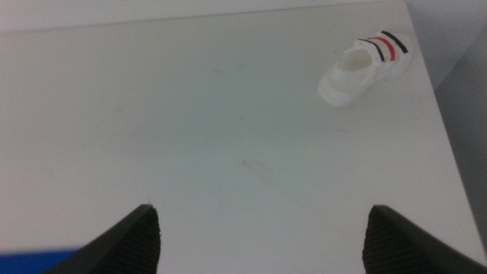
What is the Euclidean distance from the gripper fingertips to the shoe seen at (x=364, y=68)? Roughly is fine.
33 centimetres
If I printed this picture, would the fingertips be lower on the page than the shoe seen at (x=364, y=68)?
yes
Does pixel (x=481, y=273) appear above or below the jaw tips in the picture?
below
